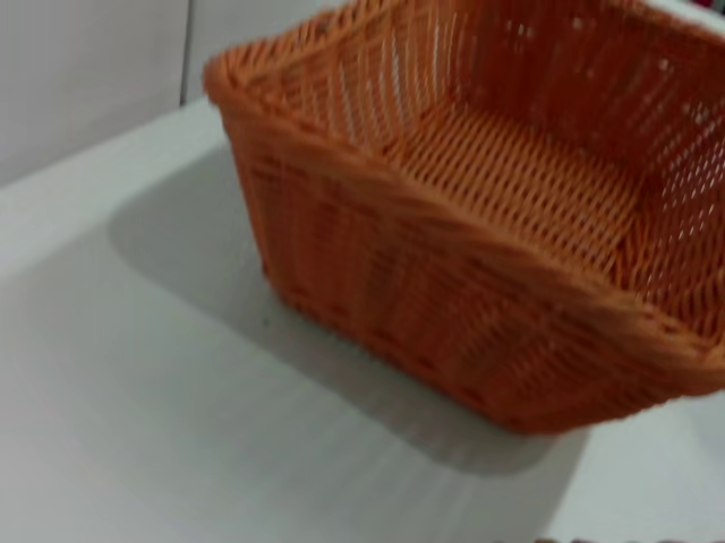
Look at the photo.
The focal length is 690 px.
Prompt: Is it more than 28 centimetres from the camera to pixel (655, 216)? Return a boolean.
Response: True

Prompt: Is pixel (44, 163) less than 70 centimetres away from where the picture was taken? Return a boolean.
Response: True

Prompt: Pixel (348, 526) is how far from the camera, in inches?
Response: About 9 inches.

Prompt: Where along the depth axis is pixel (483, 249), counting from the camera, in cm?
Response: About 19 centimetres.

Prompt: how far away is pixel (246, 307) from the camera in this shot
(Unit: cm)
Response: About 28 centimetres.

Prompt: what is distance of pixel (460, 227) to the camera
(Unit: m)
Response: About 0.19 metres.

